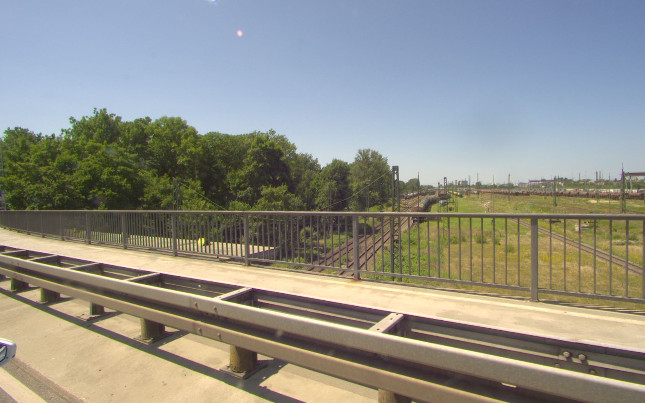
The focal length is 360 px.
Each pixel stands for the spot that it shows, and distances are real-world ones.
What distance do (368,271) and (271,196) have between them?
64.6ft

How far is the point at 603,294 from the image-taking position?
1192 inches

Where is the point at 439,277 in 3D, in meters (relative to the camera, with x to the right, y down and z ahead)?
(11.41, 7.16, 34.52)

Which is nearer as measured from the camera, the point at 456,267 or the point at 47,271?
the point at 47,271

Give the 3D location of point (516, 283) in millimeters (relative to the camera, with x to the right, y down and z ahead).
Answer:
(19414, 7921, 35121)

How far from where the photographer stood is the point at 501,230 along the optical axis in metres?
76.3

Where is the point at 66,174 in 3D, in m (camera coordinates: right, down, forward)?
(-30.16, -3.09, 43.09)

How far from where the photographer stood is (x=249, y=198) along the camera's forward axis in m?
68.3

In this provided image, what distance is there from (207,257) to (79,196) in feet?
131

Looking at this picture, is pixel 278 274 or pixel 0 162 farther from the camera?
pixel 0 162

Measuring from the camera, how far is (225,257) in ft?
23.1

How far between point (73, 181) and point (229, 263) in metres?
40.4

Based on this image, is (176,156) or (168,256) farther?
(176,156)

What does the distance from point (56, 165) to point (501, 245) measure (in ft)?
211

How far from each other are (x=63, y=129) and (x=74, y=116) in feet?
9.07

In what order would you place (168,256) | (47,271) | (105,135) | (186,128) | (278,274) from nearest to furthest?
1. (47,271)
2. (168,256)
3. (278,274)
4. (105,135)
5. (186,128)

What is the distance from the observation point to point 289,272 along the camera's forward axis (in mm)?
45040

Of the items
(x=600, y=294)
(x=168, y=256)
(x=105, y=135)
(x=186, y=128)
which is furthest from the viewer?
(x=186, y=128)

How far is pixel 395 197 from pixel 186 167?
5587 centimetres

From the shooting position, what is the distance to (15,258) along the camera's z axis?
4868 mm

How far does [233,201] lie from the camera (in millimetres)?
64108

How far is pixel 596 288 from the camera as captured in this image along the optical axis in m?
32.5

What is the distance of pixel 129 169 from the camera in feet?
160
